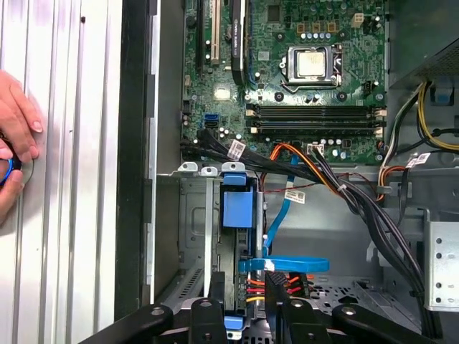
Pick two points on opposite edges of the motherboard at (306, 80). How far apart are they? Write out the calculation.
True size ≈ 24.8 cm
Edge pixels: (183, 79), (385, 82)
Apparent size = √((385 − 183)² + (82 − 79)²) = 202 px
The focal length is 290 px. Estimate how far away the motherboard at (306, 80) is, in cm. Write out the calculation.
Depth = focal length × true size ÷ apparent size = 290 × 24.8 ÷ 202 = 35.6 cm
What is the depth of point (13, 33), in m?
0.414
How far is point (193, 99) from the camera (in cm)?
36.0
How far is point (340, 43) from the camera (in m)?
0.346
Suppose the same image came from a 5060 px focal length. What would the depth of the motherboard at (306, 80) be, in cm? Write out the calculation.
Depth = focal length × true size ÷ apparent size = 5060 × 24.8 ÷ 202 = 621.2 cm
